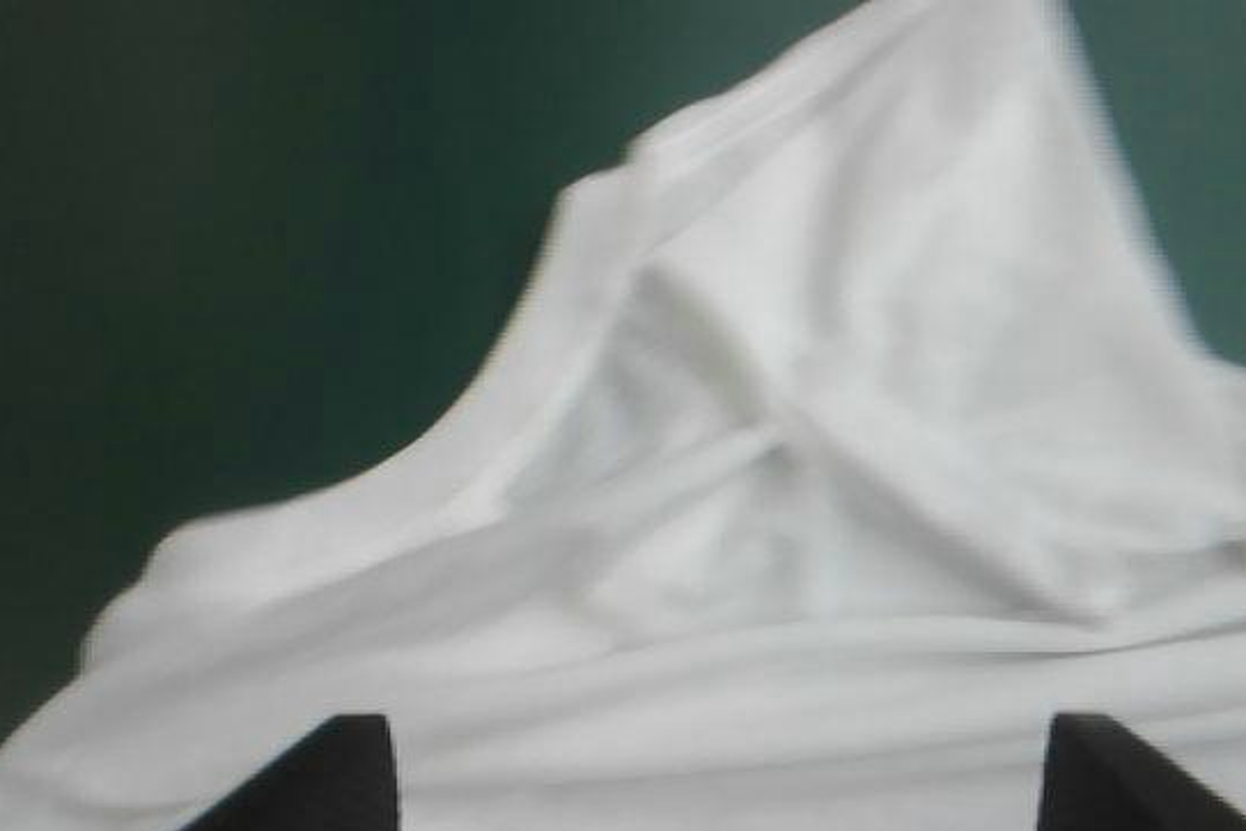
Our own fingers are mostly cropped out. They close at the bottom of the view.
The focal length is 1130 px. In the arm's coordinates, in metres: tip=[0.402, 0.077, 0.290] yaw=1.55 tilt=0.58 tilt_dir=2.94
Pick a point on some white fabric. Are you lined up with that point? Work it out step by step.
White fabric: pixel (847, 464)
Where the gripper would land: (645, 754)
Error right in the image: about 0.061 m
Error up in the image: about 0.083 m
Image right, in the arm's axes = (cos(yaw), sin(yaw)) = (cos(1.55), sin(1.55)) = (0.021, 1.000)
Image up, in the arm's axes = (-sin(yaw), cos(yaw)) = (-1.000, 0.021)
Move = error right * image right + error up * image up = 0.061 * (0.021, 1.000) + 0.083 * (-1.000, 0.021) = (-0.082, 0.063) m
New position = tip + move = (0.402, 0.077) + (-0.082, 0.063) = (0.320, 0.140) m
Distance to move = sqrt((-0.082)^2 + 0.063^2) = 0.103 m
Lined up (within 0.02 m)? 0.103 >= 0.02, so no
